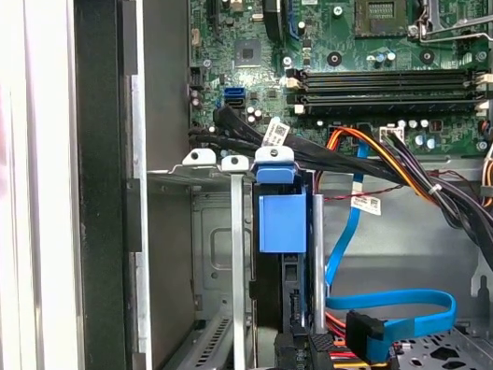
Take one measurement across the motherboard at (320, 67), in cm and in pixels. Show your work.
True size ≈ 24.3 cm
Opposite edges: (190, 67), (488, 67)
Size in the image = 488 − 190 = 298 px
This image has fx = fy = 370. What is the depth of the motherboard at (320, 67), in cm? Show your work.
Depth = focal length × true size ÷ size in the image = 370 × 24.3 ÷ 298 = 30.2 cm
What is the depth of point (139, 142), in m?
0.159
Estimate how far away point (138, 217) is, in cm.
16.0
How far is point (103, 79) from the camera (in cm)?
15.3
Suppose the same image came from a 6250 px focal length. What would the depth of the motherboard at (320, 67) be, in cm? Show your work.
Depth = focal length × true size ÷ size in the image = 6250 × 24.3 ÷ 298 = 509.6 cm
